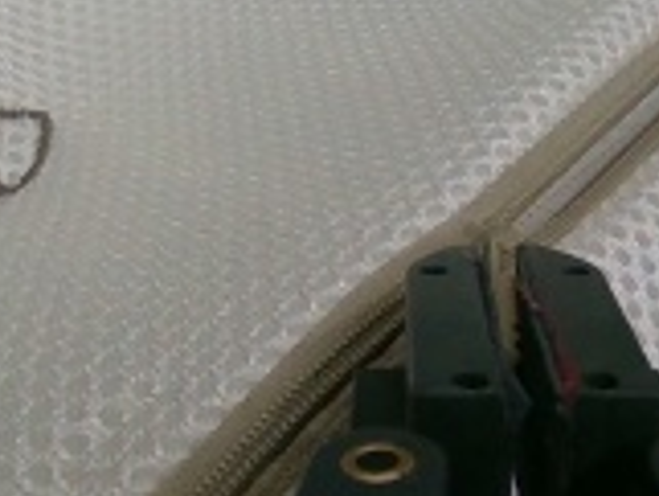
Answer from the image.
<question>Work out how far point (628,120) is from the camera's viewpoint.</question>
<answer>The depth of point (628,120) is 160 millimetres.</answer>
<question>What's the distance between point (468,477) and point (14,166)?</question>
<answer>The vector from point (468,477) to point (14,166) has a length of 120 millimetres.</answer>
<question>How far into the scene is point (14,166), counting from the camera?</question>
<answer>From the viewpoint of this photo, point (14,166) is 168 millimetres away.</answer>
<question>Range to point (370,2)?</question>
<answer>The z-distance from the camera to point (370,2) is 199 millimetres.</answer>
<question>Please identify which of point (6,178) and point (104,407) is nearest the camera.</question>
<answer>Of the two, point (6,178) and point (104,407), the one nearest the camera is point (104,407).</answer>
